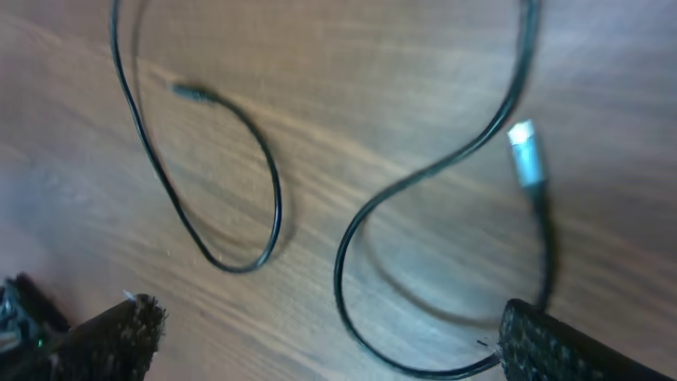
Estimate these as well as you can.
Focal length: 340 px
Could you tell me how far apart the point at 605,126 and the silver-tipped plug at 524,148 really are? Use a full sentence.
The point at 605,126 and the silver-tipped plug at 524,148 sit about 3.2 centimeters from each other.
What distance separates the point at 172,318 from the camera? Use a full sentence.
From the look of it, the point at 172,318 is 33.9 centimeters from the camera.
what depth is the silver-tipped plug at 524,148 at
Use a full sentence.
From where the picture was taken, the silver-tipped plug at 524,148 is about 16.3 centimeters away.
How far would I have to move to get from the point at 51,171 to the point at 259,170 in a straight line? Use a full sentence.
From the point at 51,171 to the point at 259,170 it is 33.0 centimeters.
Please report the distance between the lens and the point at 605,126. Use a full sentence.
Seen from the camera, the point at 605,126 lies at a depth of 14.6 centimeters.
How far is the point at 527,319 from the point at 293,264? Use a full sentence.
The distance separating the point at 527,319 and the point at 293,264 is roughly 18.4 centimeters.
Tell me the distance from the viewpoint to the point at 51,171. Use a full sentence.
The point at 51,171 is at a depth of 40.9 centimeters.
